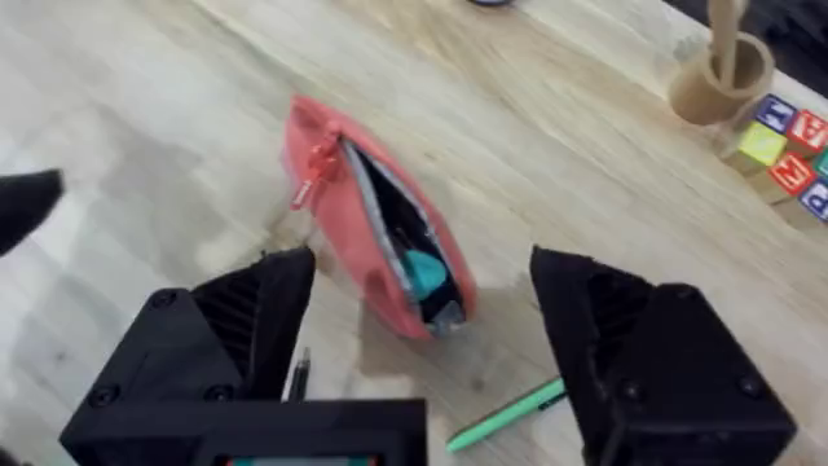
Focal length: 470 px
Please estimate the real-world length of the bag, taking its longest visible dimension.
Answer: Around 0.219 m, longest side.
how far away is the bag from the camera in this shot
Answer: I'd say 0.338 m.
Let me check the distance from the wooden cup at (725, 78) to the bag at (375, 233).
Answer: I'd say 0.316 m.
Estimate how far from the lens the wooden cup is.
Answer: Looks like 0.391 m.
